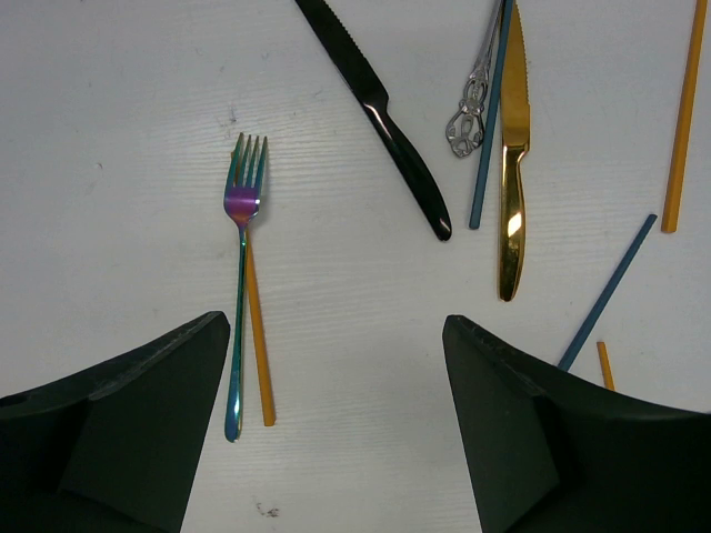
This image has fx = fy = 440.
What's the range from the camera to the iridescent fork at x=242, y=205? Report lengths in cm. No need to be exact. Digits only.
28
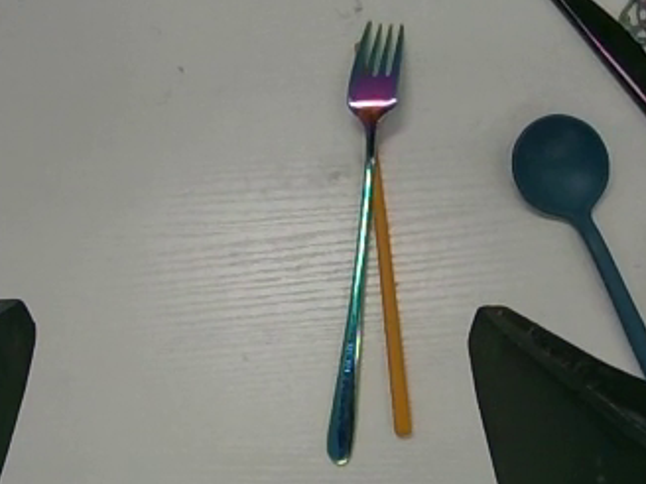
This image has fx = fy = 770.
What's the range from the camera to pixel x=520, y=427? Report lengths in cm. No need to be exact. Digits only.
12
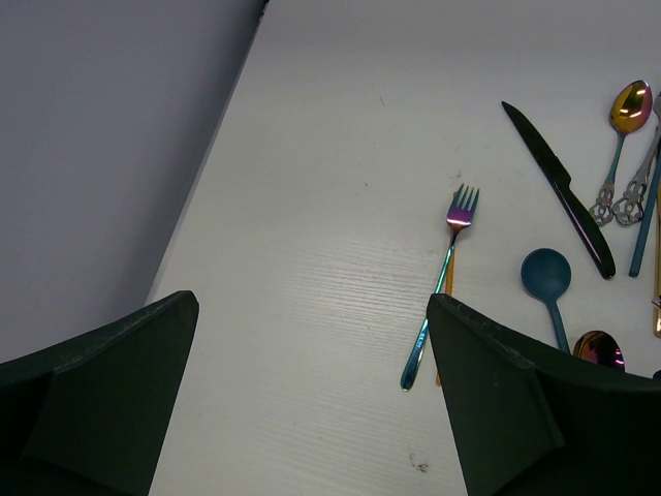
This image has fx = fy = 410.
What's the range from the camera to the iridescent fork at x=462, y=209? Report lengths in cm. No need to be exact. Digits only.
39
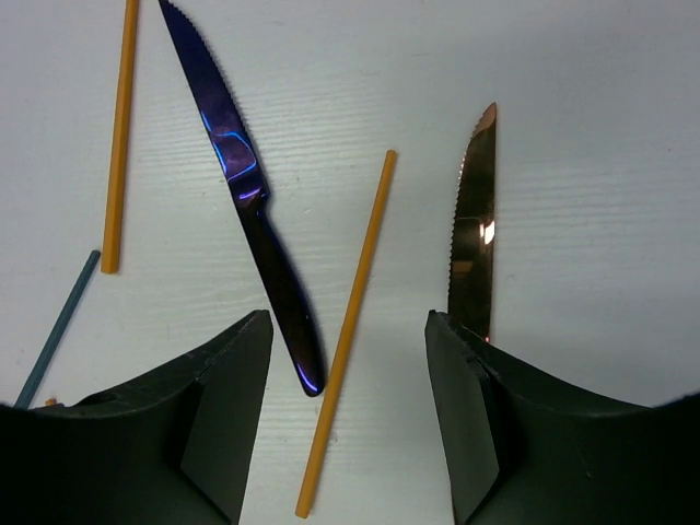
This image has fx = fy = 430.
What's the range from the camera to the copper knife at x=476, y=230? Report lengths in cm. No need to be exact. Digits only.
19
